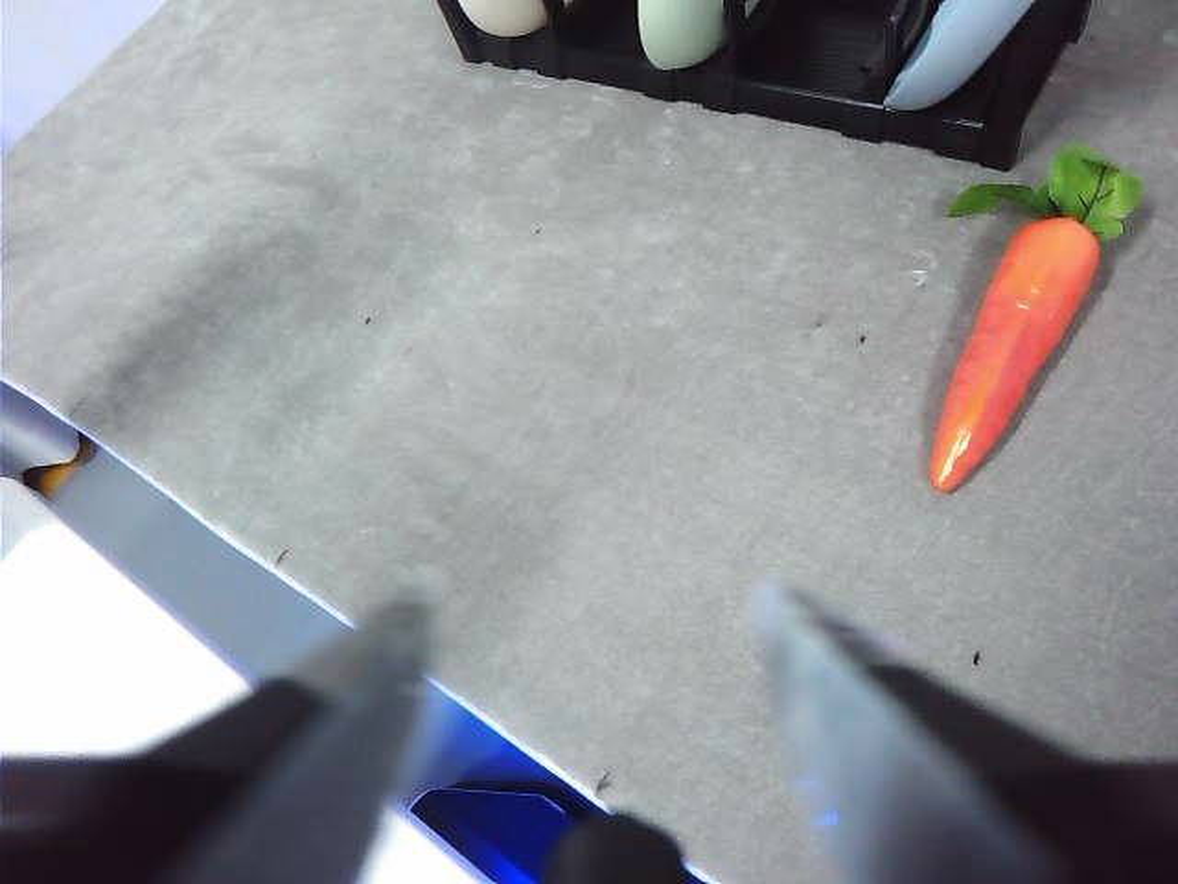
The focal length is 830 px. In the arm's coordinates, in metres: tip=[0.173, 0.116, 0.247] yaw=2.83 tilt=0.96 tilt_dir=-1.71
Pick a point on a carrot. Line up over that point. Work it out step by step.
Carrot: pixel (1013, 343)
Spot straight below the gripper: (734, 825)
Offset right in the image ≈ 0.141 m
Offset up in the image ≈ 0.186 m
Image right, in the arm's axes = (cos(yaw), sin(yaw)) = (cos(2.83), sin(2.83)) = (-0.952, 0.307)
Image up, in the arm's axes = (-sin(yaw), cos(yaw)) = (-0.307, -0.952)
Move = offset right × image right + offset up × image up = 0.141 × (-0.952, 0.307) + 0.186 × (-0.307, -0.952) = (-0.191, -0.134) m
Goal = tip + move = (0.173, 0.116) + (-0.191, -0.134) = (-0.018, -0.018) m
Distance to move = √((-0.191)² + (-0.134)²) = 0.233 m
Lined up before the move (within 0.02 m)? 0.233 ≥ 0.02, so no
